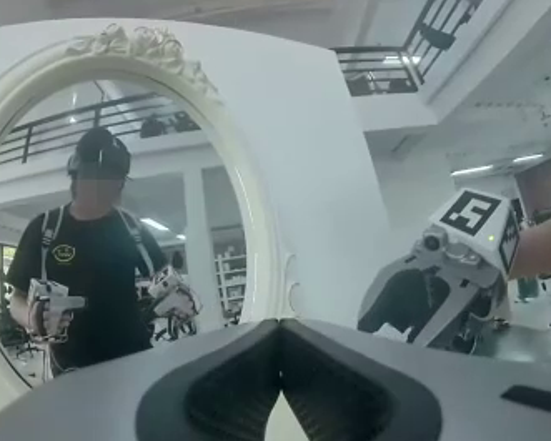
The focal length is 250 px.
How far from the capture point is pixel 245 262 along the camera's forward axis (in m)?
0.479

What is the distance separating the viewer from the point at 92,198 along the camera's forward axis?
0.375 meters

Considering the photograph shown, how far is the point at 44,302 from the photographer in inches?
10.84

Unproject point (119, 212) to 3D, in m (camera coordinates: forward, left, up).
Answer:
(0.394, 0.272, 0.011)

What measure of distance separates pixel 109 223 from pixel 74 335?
188 mm

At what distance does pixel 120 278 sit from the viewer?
36.5 cm

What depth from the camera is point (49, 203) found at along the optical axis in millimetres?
344

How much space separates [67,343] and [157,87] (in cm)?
44.9

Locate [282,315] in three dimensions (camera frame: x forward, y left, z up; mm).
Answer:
(476, -13, -185)

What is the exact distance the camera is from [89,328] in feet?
1.004

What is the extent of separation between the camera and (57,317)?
28.3 centimetres

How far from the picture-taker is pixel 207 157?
47.7 cm

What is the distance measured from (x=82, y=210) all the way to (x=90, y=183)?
0.048 m
